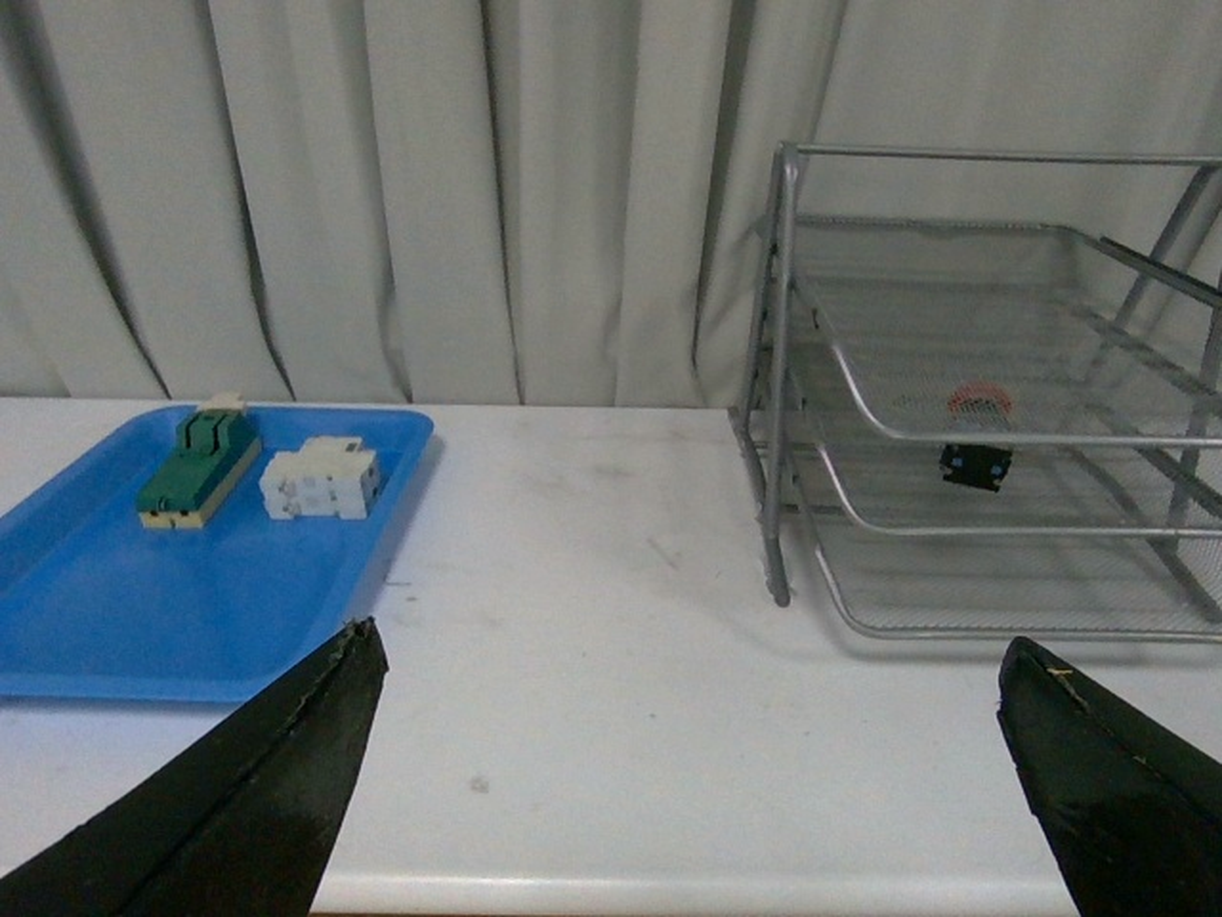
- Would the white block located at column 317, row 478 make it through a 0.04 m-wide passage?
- no
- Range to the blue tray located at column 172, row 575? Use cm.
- ~52 cm
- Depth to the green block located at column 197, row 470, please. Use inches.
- ~23 in
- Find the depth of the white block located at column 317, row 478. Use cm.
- ~56 cm
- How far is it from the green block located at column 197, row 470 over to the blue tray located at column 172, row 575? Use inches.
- ~4 in
